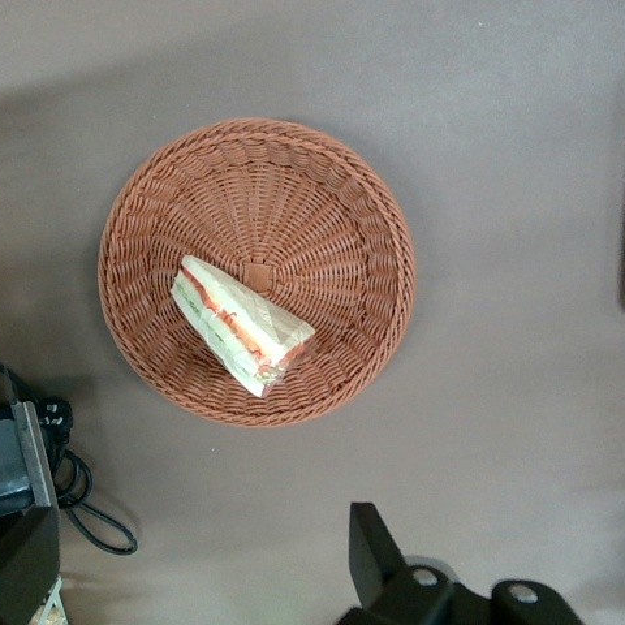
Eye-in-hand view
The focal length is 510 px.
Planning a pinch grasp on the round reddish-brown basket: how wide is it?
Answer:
Probably around 29.0 cm.
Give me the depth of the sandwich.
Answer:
43.3 cm or so.
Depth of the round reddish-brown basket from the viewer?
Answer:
The round reddish-brown basket sits about 49.2 cm away.
